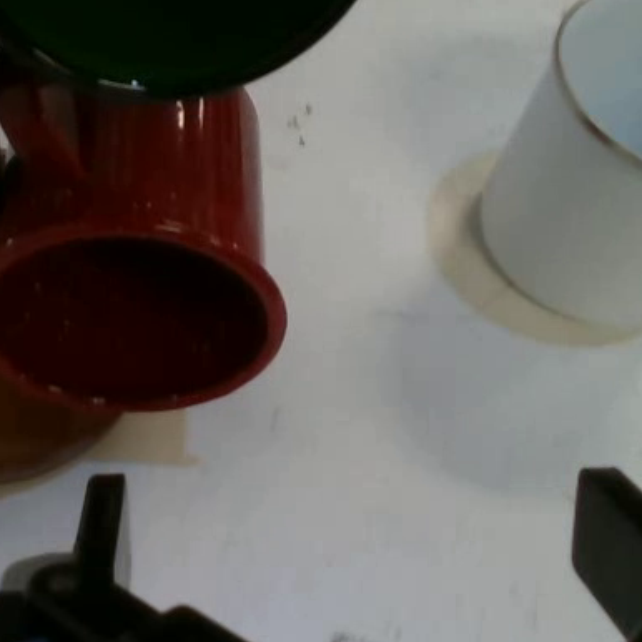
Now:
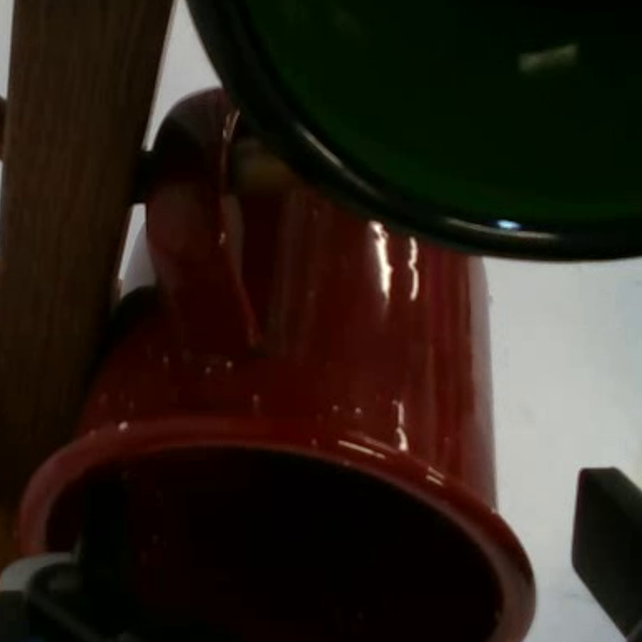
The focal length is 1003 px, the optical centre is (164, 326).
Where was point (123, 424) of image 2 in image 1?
[10, 240]
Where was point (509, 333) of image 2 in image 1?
[328, 132]
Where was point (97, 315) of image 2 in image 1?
out of view
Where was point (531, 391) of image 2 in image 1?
[347, 173]
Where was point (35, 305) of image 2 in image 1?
out of view
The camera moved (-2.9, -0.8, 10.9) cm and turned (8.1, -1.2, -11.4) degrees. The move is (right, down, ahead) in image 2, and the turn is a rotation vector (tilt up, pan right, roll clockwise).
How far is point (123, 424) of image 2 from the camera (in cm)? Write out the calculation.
Match in image 1: (10, 240)
Lens distortion: small
With the camera's turn undone = (10, 240) rotated by (-8.1, 1.2, 11.4) degrees = (38, 355)
Parallax in x = 38 − 123 = -85 px
Pixels from centre = 38 − 164 = -126 px
Depth = (focal length × move right − pixels from centre × move ahead) ÷ parallax = (1003 × (-2.9) − (-126) × 10.9) ÷ (-85) = (-2908.7 − (-1373.4)) ÷ (-85) = -1535.3 ÷ (-85) = 18.1 cm
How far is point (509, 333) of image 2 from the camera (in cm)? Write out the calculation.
Match in image 1: (328, 132)
Lens distortion: small
With the camera's turn undone = (328, 132) rotated by (-8.1, 1.2, 11.4) degrees = (368, 312)
Parallax in x = 368 − 509 = -141 px
Pixels from centre = 368 − 164 = 204 px
Depth = (focal length × move right − pixels from centre × move ahead) ÷ parallax = (1003 × (-2.9) − 204 × 10.9) ÷ (-141) = (-2908.7 − 2223.6) ÷ (-141) = -5132.3 ÷ (-141) = 36.4 cm
